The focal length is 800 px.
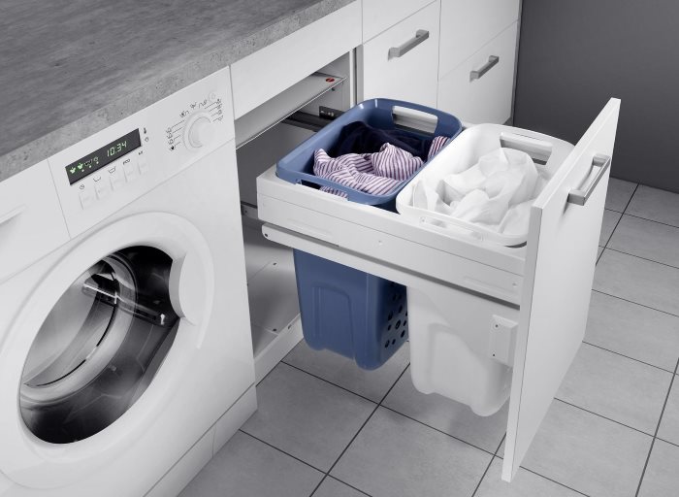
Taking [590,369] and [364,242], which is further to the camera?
[590,369]

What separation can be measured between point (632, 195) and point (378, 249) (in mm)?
1579

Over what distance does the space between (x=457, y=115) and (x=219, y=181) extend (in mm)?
1259

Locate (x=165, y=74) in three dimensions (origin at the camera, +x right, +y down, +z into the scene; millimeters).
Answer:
(-292, -292, 1345)

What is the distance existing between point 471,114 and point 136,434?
1.65 metres

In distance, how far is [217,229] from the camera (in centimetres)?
160

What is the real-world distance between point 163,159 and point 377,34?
0.81 metres

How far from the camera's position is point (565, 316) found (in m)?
1.65

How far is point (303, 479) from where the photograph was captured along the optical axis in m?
1.80

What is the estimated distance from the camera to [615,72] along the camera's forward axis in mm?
2742

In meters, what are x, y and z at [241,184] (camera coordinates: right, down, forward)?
(-0.29, -0.19, 2.39)

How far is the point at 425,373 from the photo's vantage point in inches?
68.7

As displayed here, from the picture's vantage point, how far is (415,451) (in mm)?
1858

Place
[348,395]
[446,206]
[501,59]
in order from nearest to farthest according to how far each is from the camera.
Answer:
[446,206], [348,395], [501,59]

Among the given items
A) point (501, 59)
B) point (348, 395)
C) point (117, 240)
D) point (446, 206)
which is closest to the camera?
point (117, 240)

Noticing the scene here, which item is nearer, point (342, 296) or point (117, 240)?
point (117, 240)

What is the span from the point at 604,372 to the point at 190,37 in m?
1.33

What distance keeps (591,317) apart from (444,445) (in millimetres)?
651

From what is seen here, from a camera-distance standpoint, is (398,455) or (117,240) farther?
(398,455)

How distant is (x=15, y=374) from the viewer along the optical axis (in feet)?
3.98

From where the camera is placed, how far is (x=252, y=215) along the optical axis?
2412 mm

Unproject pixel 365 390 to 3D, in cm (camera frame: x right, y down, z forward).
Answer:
(7, 36, 203)

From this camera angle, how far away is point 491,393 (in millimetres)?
1682
